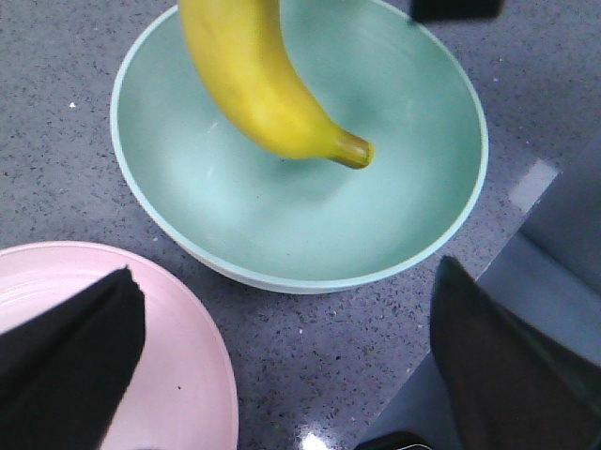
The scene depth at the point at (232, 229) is 28.2 centimetres.
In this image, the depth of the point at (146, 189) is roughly 21.6 centimetres.
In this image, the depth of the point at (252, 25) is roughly 17.8 centimetres.
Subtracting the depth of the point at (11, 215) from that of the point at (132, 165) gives -7.3 centimetres.
